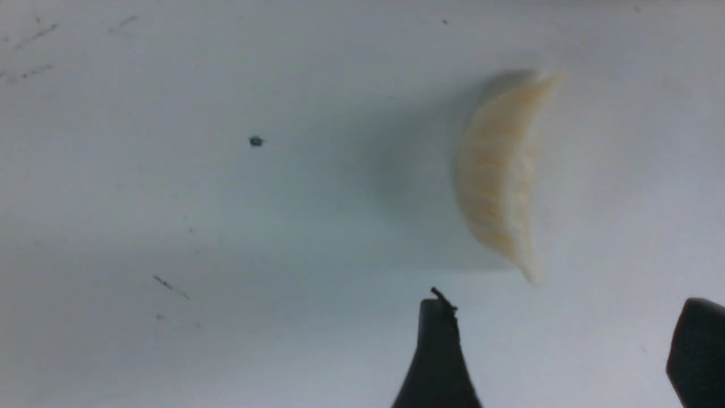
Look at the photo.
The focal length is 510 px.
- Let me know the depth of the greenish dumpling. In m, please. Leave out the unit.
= not visible
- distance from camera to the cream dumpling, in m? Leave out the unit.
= 0.150
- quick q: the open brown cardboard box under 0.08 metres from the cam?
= open brown cardboard box not found
